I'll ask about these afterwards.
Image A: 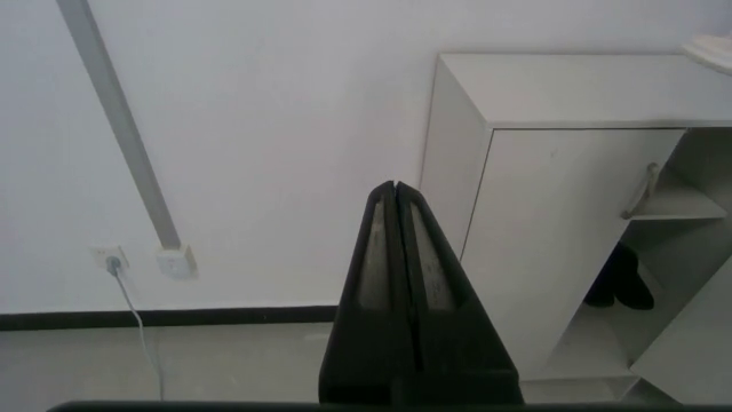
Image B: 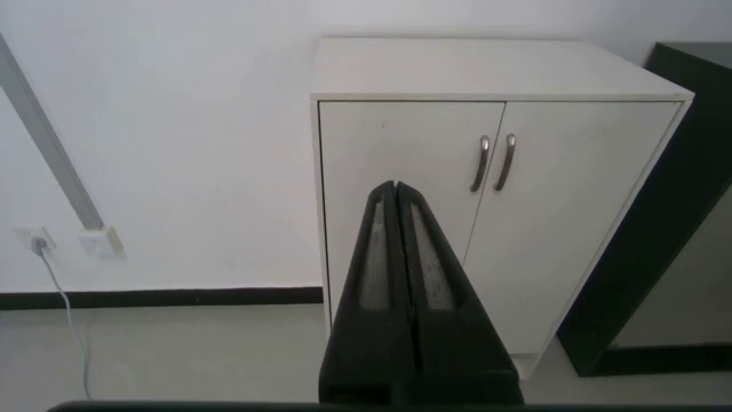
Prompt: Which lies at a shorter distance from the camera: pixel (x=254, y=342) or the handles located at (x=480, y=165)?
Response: the handles located at (x=480, y=165)

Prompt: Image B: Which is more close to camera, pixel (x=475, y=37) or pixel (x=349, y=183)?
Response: pixel (x=349, y=183)

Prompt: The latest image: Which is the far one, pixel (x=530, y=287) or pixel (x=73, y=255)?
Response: pixel (x=73, y=255)

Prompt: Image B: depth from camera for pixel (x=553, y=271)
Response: around 68.3 cm

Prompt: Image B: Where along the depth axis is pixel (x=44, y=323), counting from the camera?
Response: around 102.3 cm

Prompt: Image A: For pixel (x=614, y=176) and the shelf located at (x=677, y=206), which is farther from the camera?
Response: the shelf located at (x=677, y=206)

